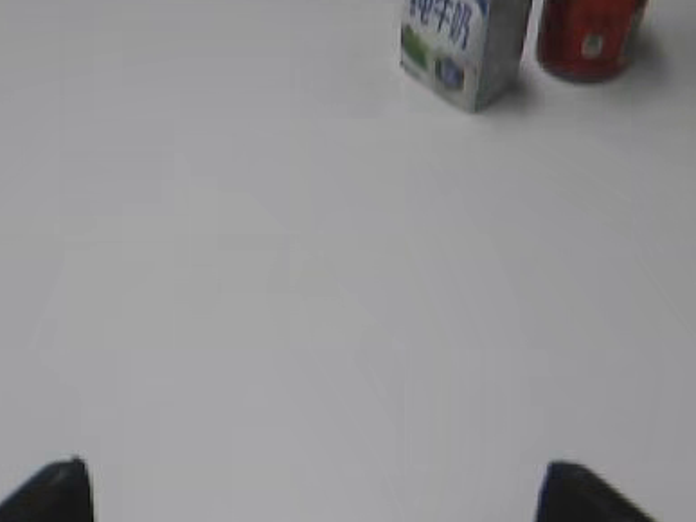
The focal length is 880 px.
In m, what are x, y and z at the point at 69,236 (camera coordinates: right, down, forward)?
(-0.147, -0.013, 0.458)

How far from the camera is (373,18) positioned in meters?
0.58

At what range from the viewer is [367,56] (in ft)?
1.81

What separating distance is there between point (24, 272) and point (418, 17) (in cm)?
26.0

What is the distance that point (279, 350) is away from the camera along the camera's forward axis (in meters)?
0.41

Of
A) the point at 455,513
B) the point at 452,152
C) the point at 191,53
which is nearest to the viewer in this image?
the point at 455,513

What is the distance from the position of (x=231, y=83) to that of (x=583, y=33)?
0.672ft

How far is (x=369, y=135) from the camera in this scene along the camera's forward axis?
508 millimetres

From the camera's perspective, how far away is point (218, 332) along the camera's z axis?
1.371 ft

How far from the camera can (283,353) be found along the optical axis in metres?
0.41

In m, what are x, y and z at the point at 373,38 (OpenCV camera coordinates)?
(0.015, -0.140, 0.565)

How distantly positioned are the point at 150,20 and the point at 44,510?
52.6 cm

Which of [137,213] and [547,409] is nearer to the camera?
[547,409]

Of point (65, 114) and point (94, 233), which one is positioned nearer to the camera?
point (94, 233)

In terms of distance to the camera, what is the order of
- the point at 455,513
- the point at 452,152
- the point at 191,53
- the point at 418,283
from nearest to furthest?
the point at 455,513
the point at 418,283
the point at 452,152
the point at 191,53

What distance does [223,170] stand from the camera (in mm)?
490

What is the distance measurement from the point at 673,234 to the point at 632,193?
33 mm

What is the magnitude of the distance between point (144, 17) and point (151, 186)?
15.7 centimetres

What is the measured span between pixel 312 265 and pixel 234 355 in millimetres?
66

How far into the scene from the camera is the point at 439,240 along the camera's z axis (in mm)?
457

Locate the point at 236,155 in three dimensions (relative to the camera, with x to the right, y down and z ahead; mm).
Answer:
(-63, -59, 498)

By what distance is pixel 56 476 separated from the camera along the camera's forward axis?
0.11 metres

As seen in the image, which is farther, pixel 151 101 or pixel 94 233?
pixel 151 101
